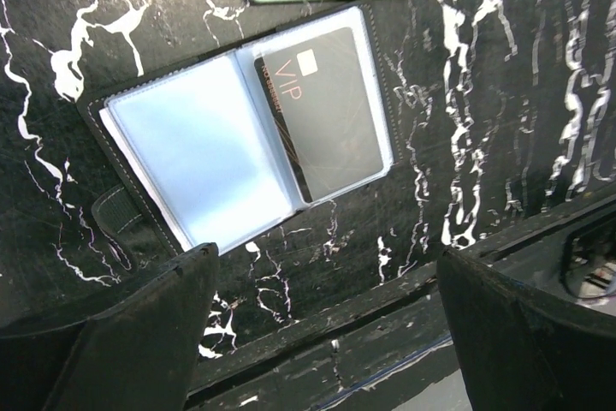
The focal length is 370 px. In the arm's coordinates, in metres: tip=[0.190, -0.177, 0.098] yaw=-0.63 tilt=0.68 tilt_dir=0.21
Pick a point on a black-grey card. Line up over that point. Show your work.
Black-grey card: at (331, 111)
Where the gripper would land: (266, 197)
Gap right in the picture ~ 0.039 m
Gap up in the picture ~ 0.045 m
Picture right, in the arm's axes = (cos(yaw), sin(yaw)) = (cos(-0.63), sin(-0.63)) = (0.808, -0.589)
Picture up, in the arm's axes = (-sin(yaw), cos(yaw)) = (0.589, 0.808)
Move = gap right * picture right + gap up * picture up = 0.039 * (0.808, -0.589) + 0.045 * (0.589, 0.808) = (0.058, 0.013) m
New position = tip + move = (0.190, -0.177) + (0.058, 0.013) = (0.248, -0.164) m
Length of the move = sqrt(0.058**2 + 0.013**2) = 0.059 m
Lined up before moving (within 0.02 m)? 0.059 >= 0.02, so no
